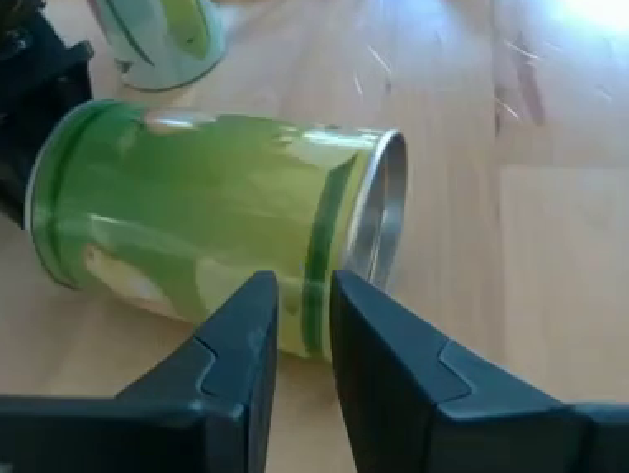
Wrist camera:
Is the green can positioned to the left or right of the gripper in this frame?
left
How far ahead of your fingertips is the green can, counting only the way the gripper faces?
0.036 meters
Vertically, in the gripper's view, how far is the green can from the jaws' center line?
0.008 meters up
